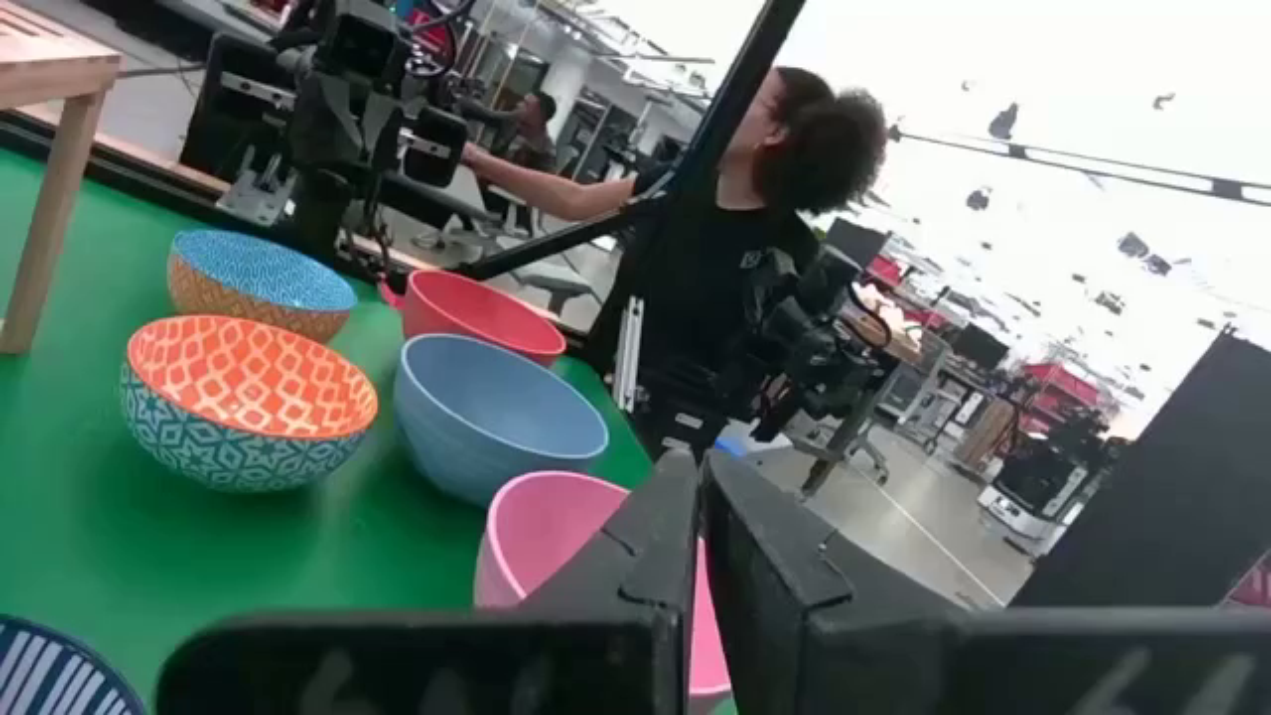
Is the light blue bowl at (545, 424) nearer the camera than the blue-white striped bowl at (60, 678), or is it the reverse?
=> blue-white striped bowl
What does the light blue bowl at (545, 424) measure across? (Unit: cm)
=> 13
